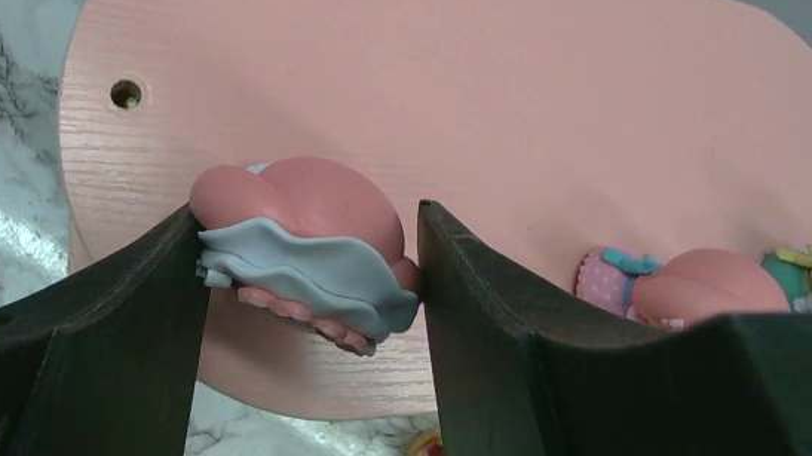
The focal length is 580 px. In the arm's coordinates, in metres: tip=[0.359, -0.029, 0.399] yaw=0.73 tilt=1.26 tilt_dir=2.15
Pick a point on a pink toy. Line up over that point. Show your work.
Pink toy: at (318, 223)
Spot straight below the gripper: (316, 215)
Offset right in the picture ≈ -0.010 m
Offset up in the picture ≈ -0.008 m
Picture right, in the arm's axes = (cos(yaw), sin(yaw)) = (cos(0.73), sin(0.73)) = (0.745, 0.667)
Picture up, in the arm's axes = (-sin(yaw), cos(yaw)) = (-0.667, 0.745)
Move = offset right · picture right + offset up · picture up = -0.010 · (0.745, 0.667) + (-0.008) · (-0.667, 0.745) = (-0.002, -0.013) m
Goal = tip + move = (0.359, -0.029) + (-0.002, -0.013) = (0.357, -0.042) m
Length of the move = √((-0.002)² + (-0.013)²) = 0.013 m
Lined up before moving (within 0.02 m)? 0.013 < 0.02, so yes
